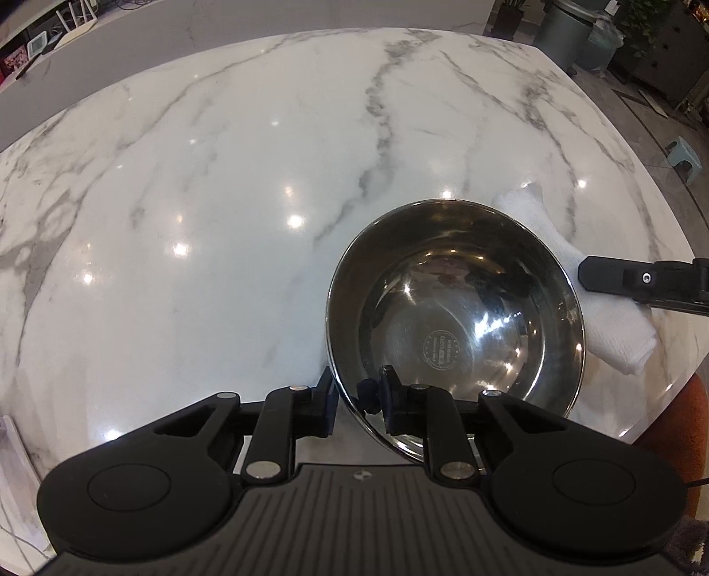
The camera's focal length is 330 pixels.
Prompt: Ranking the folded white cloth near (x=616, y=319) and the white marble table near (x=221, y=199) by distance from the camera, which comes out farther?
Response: white marble table

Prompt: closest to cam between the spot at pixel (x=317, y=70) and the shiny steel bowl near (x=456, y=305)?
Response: shiny steel bowl near (x=456, y=305)

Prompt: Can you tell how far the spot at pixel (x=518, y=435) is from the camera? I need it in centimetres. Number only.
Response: 6.8

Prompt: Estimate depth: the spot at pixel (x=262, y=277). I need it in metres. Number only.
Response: 0.204

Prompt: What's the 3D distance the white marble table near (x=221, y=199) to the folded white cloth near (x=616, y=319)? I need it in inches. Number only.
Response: 10.5

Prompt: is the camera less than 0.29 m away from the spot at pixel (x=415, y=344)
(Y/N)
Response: Y

